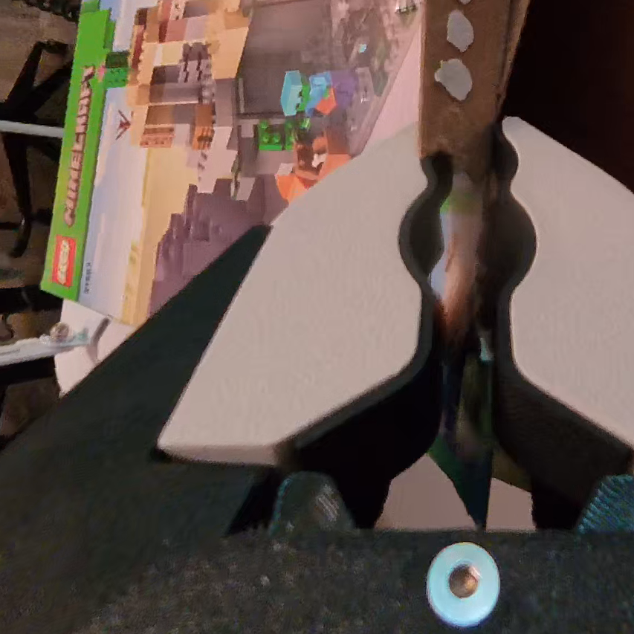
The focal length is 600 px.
the lego box at x=255, y=29 observed depth = 184 mm
point x=499, y=461–the lego box at x=255, y=29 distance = 146 mm
point x=499, y=461 depth value = 164 mm
greater camera distance (point x=60, y=218, point x=288, y=346) = point x=60, y=218
distance from camera to point x=17, y=534 = 71 mm
viewer distance to point x=202, y=22 = 205 mm
